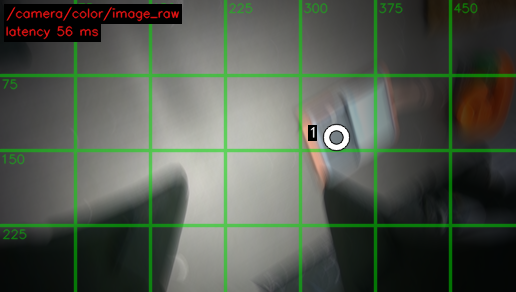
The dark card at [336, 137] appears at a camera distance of 0.359m.
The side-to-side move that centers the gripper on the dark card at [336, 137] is 0.111m to the right.
